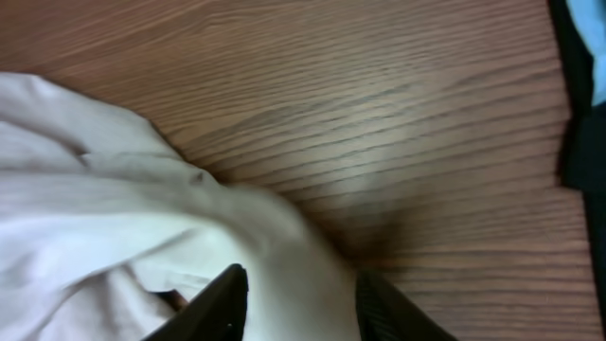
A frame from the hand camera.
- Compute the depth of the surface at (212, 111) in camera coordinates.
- 26.3 cm
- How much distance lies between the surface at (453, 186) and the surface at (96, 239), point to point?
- 26.6 cm
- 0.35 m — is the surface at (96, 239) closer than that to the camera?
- yes
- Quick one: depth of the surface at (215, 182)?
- 25.7 cm
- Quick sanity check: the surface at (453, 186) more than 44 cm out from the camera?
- no
